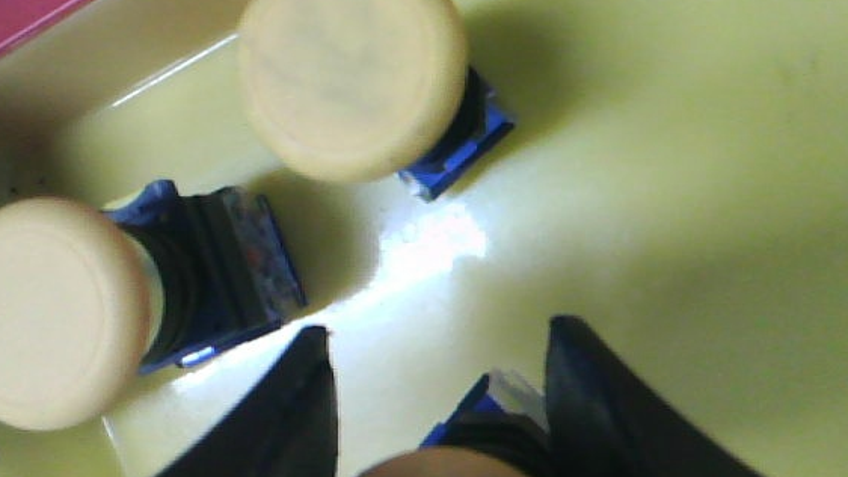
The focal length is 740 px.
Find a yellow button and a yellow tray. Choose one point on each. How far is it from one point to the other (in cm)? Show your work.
Yellow button: pixel (352, 36), depth ≈ 11.9 cm
Yellow tray: pixel (693, 6), depth ≈ 18.2 cm
Gap across the image ≈ 7.8 cm
Depth gap = 18.2 − 11.9 = 6.3 cm
Distance = √(gap across the image² + depth gap²) = √(7.8² + 6.3²) = 10.0 cm
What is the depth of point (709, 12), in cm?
18.1
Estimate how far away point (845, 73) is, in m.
0.17
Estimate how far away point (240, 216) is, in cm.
18.4
